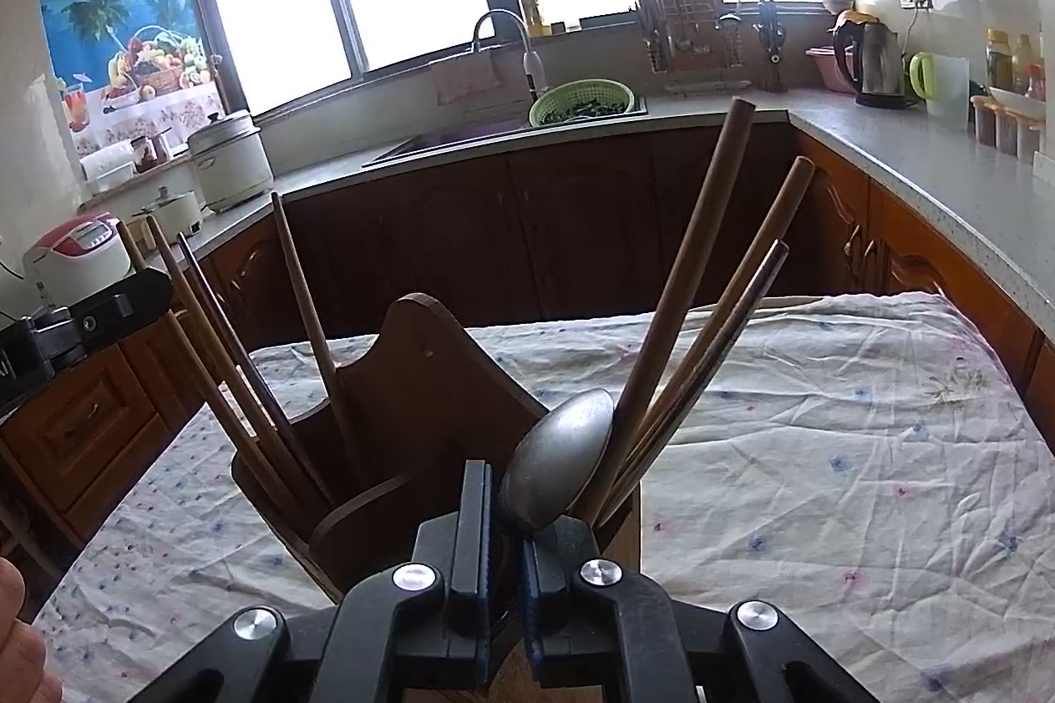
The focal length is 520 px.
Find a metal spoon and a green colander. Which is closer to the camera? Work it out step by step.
Metal spoon: at (559, 452), depth ≈ 9.9 cm
Green colander: at (563, 102), depth ≈ 143.6 cm
Compare the depths: 9.9 < 143.6
Answer: metal spoon
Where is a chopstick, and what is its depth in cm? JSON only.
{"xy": [702, 230], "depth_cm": 8.7}
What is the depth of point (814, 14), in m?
1.175
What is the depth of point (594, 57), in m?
1.478
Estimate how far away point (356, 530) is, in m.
0.151
